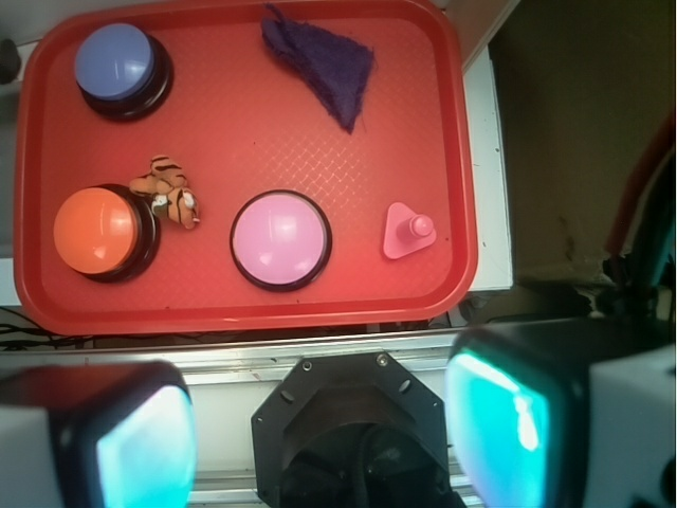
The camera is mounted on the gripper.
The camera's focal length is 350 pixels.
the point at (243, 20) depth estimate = 31 centimeters
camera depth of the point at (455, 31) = 30 centimeters
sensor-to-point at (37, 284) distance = 29 centimeters
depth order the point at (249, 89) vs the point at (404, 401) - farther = the point at (249, 89)
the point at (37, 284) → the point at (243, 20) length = 30 centimeters
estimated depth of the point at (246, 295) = 29 centimeters
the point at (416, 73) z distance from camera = 31 centimeters
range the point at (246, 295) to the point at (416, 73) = 25 centimeters
